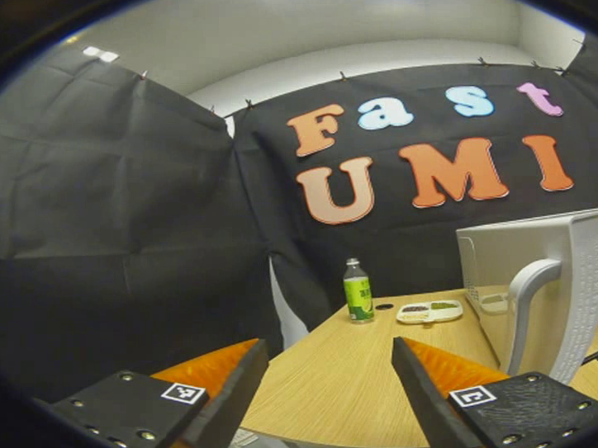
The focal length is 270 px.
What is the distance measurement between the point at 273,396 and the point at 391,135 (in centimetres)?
111.5

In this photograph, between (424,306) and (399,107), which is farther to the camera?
(399,107)

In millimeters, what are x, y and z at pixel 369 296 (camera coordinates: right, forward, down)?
(178, 628, 209)

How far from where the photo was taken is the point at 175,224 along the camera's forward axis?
2.809 ft

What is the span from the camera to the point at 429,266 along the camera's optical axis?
36.83 inches

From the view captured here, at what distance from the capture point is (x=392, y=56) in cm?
138.4

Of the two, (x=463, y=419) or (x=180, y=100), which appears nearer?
(x=463, y=419)

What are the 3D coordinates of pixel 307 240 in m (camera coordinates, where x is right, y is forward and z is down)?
(0.039, 1.186, 0.084)

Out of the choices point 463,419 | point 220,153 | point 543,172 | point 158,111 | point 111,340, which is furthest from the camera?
point 220,153

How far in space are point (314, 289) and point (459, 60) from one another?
1.878 m

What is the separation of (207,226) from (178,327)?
1.476ft

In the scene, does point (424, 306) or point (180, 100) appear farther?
point (180, 100)

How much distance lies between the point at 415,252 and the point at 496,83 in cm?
108.1

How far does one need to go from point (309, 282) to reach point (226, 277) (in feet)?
1.289

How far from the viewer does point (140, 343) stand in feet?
1.929

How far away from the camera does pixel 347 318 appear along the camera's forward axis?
701mm

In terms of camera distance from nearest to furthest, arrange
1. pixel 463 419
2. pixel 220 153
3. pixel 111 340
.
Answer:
1. pixel 463 419
2. pixel 111 340
3. pixel 220 153

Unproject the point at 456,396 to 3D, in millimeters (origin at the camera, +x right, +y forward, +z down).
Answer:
(52, 58, 66)

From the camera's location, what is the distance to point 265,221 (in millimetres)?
1263

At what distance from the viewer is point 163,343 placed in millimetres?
654

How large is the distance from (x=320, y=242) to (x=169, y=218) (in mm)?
633

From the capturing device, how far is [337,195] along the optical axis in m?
1.108

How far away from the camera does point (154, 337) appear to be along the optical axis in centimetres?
63.7
